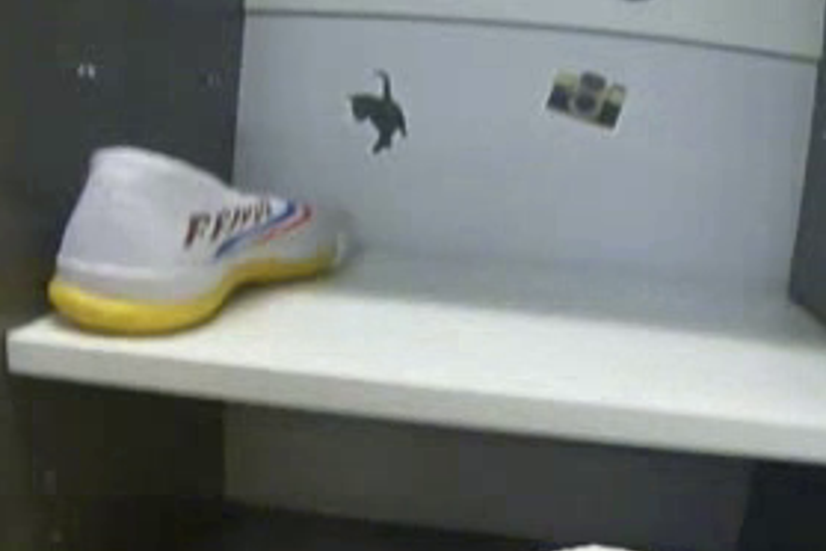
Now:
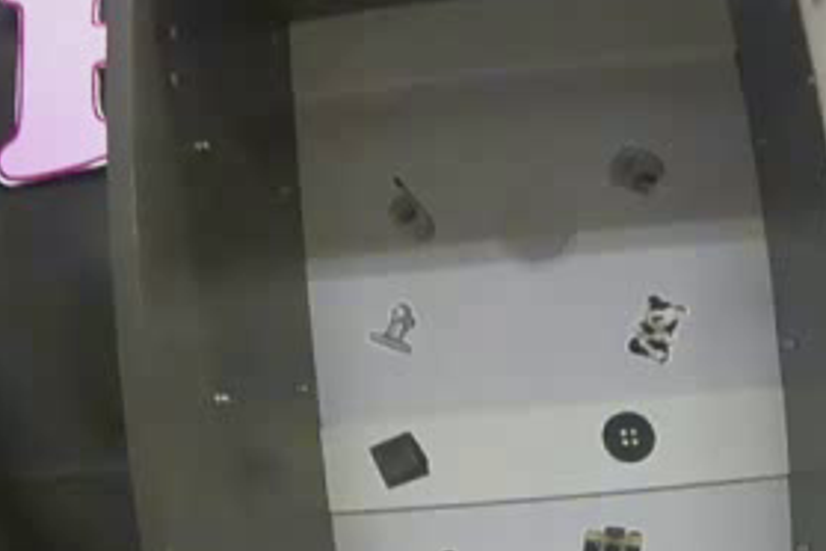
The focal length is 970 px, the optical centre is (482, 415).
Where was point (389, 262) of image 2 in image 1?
out of view
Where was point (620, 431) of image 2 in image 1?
out of view
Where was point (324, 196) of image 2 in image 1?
out of view
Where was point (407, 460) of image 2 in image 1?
out of view
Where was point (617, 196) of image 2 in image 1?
out of view
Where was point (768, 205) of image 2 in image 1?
out of view
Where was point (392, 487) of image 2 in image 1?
out of view
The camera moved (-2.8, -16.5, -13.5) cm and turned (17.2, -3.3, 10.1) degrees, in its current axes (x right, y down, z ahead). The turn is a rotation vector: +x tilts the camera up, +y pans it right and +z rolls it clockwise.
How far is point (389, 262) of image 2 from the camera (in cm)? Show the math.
In image 1: out of view, so can't triangulate
Depth ≈ 71.9 cm
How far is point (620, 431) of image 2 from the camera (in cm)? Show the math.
In image 1: out of view, so can't triangulate
Depth ≈ 70.6 cm
